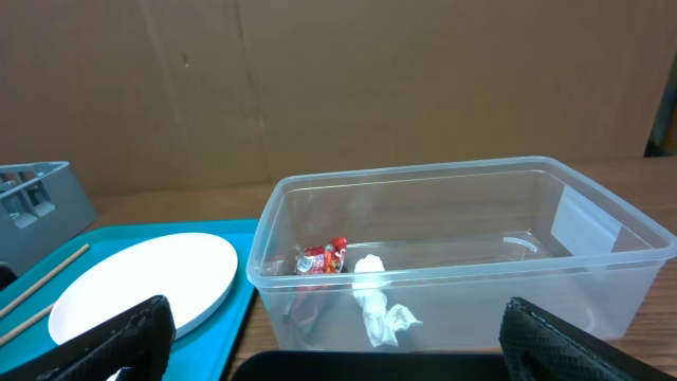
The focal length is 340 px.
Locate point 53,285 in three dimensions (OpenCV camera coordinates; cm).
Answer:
(-35.0, 11.9, 42.1)

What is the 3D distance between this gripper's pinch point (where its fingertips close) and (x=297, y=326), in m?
0.206

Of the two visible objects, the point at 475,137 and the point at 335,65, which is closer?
the point at 335,65

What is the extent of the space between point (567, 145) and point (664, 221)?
213 mm

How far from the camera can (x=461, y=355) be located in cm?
24.1

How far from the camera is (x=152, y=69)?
0.563 metres

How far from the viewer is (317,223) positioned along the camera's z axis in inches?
16.80

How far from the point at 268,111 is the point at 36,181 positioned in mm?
349

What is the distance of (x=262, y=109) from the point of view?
1.938 ft

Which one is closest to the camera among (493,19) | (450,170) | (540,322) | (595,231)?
(540,322)

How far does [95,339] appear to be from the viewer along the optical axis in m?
0.068

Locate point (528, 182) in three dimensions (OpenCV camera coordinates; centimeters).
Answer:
(22.8, -0.8, 40.4)

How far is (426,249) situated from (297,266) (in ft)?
0.530

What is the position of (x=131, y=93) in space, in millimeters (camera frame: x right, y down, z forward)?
(-348, -163, 582)

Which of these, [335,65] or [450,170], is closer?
[450,170]

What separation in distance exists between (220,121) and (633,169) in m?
0.703

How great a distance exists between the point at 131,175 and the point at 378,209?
50.1 centimetres

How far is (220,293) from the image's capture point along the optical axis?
1.153 ft

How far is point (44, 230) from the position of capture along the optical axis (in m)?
0.484

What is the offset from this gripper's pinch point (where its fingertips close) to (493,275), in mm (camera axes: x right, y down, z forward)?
(113, 27, 149)

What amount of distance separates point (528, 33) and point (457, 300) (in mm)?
469

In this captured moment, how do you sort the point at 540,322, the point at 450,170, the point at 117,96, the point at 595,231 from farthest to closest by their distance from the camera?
the point at 117,96
the point at 450,170
the point at 595,231
the point at 540,322

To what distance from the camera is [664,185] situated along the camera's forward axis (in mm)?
510

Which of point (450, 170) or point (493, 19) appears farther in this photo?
point (493, 19)

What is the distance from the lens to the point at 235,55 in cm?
55.1

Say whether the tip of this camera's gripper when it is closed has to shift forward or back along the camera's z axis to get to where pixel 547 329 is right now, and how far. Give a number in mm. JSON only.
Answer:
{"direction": "back", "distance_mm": 20}

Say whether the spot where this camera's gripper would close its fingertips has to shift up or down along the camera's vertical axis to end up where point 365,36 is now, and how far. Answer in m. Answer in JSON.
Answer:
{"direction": "up", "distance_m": 0.274}
